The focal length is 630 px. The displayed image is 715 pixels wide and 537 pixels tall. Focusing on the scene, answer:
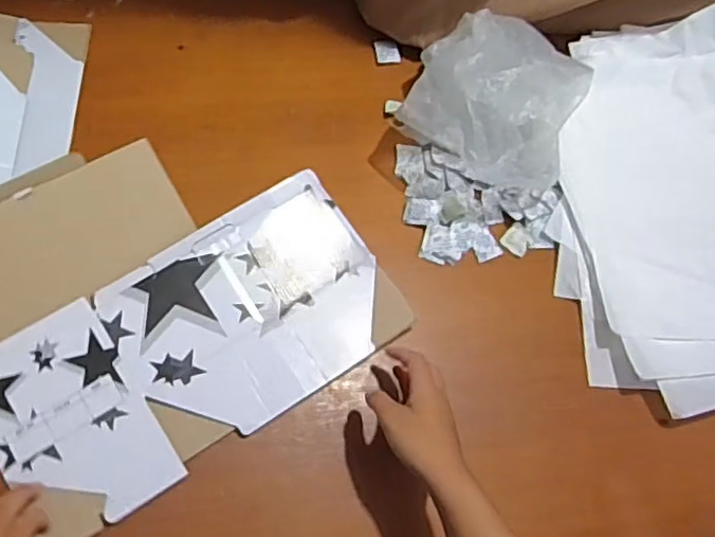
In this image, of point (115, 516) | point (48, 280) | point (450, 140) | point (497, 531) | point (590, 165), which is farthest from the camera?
point (590, 165)

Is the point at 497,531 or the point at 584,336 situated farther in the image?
the point at 584,336

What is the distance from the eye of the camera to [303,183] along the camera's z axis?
0.68 meters

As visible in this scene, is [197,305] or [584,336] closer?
[197,305]

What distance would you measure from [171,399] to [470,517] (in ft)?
0.94

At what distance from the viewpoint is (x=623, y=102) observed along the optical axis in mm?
774

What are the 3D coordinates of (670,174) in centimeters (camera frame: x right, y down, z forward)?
(34.5, -10.6, 77.6)

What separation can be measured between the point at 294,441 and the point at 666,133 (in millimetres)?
555

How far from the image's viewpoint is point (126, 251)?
2.096ft

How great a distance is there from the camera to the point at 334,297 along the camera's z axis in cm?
66.5

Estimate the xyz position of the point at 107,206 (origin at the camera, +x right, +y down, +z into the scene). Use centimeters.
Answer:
(-26.3, -6.6, 63.4)

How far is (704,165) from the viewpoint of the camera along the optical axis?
0.79 meters

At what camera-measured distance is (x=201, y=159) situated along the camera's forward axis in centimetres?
70.5

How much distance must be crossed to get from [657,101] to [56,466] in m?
0.77

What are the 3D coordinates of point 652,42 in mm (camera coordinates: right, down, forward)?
(345, -269, 820)

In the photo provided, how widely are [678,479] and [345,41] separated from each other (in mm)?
607

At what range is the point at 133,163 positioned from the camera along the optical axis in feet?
2.11

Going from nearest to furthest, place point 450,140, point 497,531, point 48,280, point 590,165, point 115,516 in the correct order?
point 497,531
point 115,516
point 48,280
point 450,140
point 590,165

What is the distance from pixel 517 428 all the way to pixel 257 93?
468mm

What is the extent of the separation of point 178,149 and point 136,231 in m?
0.12

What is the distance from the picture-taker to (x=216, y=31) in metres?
0.78

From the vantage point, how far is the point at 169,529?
54.7 centimetres
